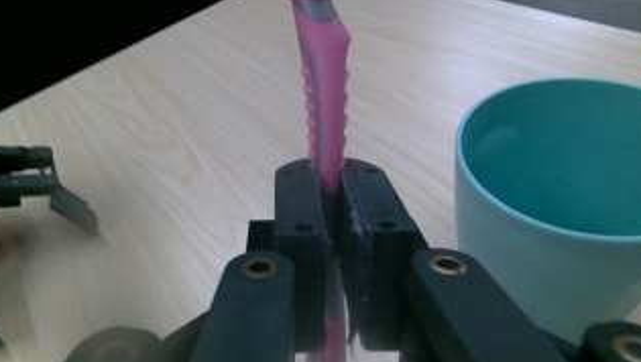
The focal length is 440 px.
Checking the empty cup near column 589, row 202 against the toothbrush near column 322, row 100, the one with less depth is the toothbrush.
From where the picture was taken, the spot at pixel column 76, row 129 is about 432 mm away.
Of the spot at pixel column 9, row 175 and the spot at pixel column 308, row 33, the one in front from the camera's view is the spot at pixel column 308, row 33.
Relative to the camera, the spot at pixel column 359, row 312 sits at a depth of 83 mm.
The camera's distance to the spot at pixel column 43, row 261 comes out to 310 mm.
